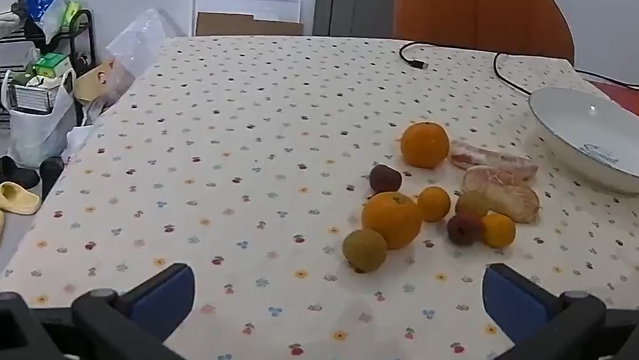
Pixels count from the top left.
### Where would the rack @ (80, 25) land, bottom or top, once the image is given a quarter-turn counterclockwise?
bottom

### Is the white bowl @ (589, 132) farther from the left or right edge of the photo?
left

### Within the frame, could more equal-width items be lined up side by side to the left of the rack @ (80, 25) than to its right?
no

